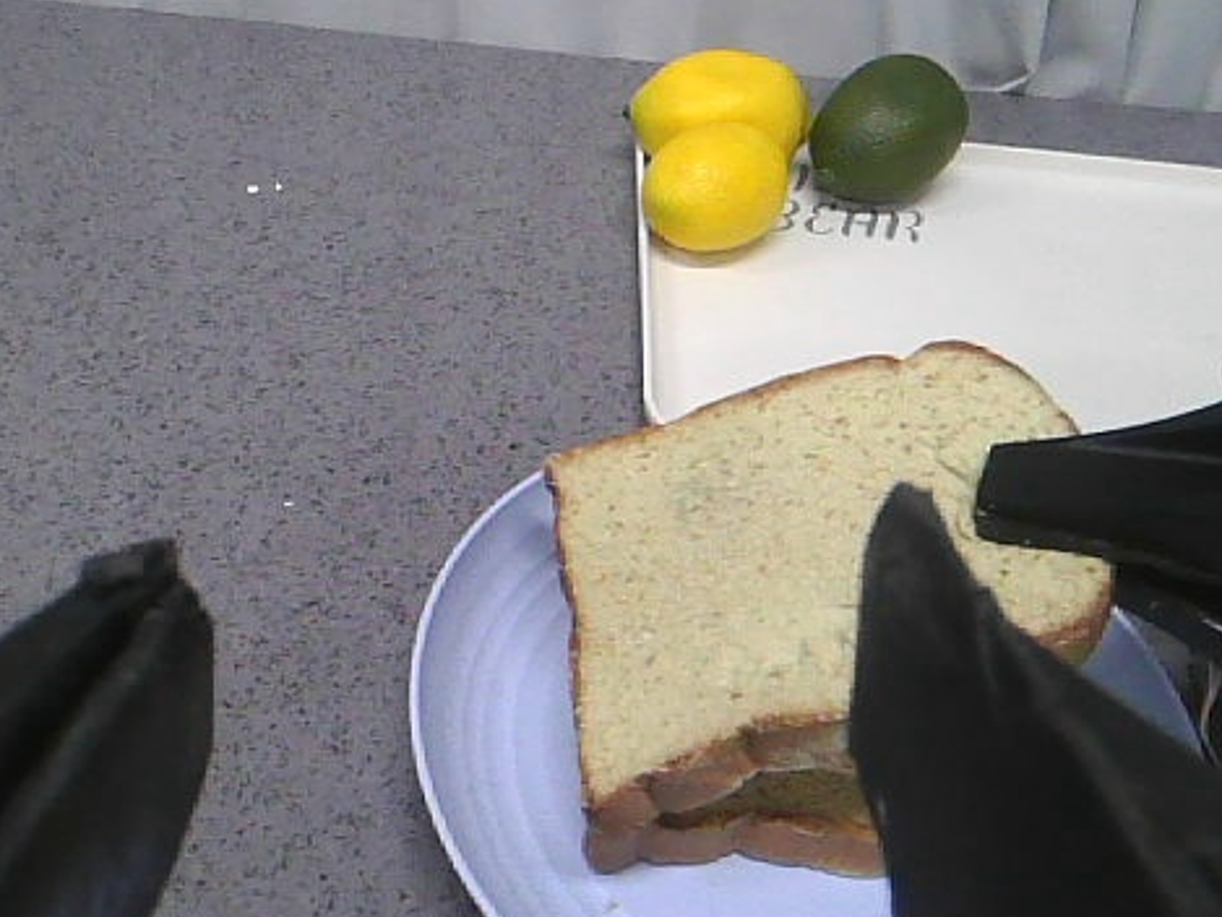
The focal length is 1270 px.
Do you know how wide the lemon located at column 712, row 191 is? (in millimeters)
Roughly 65 millimetres

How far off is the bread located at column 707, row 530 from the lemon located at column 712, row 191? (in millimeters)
Roughly 241 millimetres

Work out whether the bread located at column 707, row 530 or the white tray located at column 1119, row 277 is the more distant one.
The white tray

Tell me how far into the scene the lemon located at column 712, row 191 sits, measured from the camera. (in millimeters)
Roughly 559 millimetres

